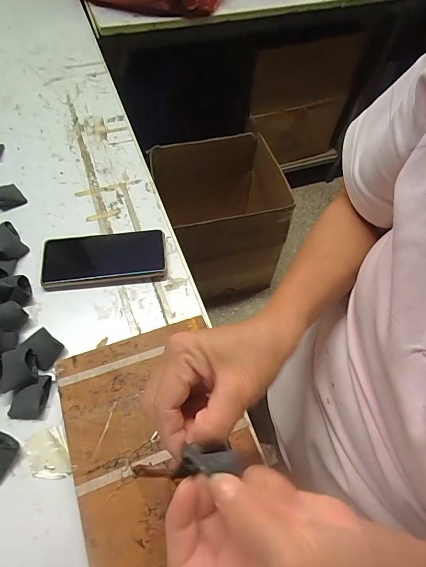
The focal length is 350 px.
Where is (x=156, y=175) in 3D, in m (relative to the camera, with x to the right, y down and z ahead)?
(-0.181, -0.347, 1.132)

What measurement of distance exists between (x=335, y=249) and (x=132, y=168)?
39.8 centimetres

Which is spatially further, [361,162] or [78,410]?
[78,410]

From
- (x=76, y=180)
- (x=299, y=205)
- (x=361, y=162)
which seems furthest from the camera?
(x=299, y=205)

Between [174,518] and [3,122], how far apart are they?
2.292ft

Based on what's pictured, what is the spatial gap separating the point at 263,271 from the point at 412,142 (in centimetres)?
101.6

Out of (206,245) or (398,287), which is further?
(206,245)

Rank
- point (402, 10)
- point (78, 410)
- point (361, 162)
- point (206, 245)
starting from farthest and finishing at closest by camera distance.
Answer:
1. point (402, 10)
2. point (206, 245)
3. point (78, 410)
4. point (361, 162)

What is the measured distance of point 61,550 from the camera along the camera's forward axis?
322 mm

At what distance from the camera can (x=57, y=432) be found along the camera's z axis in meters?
0.369

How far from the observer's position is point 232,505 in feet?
0.588

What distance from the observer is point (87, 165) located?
588mm

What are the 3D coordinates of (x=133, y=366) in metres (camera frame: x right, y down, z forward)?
(-0.090, 0.095, 0.400)

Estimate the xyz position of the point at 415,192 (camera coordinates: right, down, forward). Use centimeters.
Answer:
(12.8, -5.8, 22.2)

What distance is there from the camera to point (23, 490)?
1.130 feet

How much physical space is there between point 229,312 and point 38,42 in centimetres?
94.7

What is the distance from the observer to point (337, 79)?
1.236 meters

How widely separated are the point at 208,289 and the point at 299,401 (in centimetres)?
89.3

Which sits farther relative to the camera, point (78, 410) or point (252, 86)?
point (252, 86)

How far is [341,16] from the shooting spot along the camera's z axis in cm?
105.1

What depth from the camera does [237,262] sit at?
44.83 inches

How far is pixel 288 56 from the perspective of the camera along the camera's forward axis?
1.113 meters

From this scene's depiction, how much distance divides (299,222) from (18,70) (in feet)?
3.823
